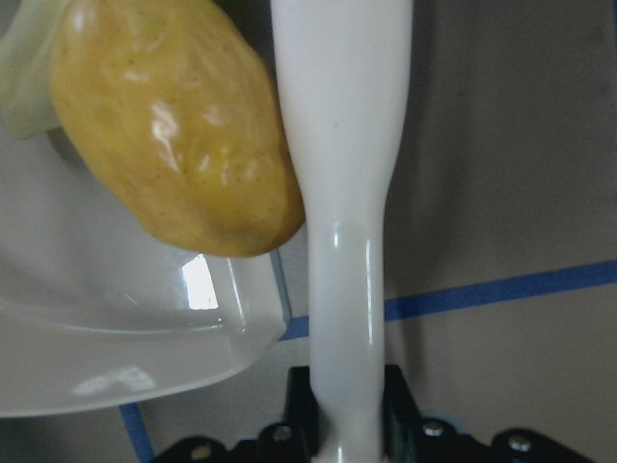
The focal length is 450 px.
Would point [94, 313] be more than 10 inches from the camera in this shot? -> nope
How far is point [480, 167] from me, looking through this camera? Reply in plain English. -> Seen from the camera, point [480, 167] lies at a depth of 6.9 inches.
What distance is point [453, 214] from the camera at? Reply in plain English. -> Point [453, 214] is at a depth of 7.1 inches.
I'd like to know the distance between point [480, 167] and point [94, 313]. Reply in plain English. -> The vector from point [480, 167] to point [94, 313] has a length of 7.0 inches.
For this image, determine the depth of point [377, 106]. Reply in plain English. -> The distance between the camera and point [377, 106] comes out to 4.7 inches.
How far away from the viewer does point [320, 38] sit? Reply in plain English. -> The range from the camera to point [320, 38] is 4.5 inches.
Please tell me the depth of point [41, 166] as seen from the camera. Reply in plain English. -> The depth of point [41, 166] is 7.3 inches.
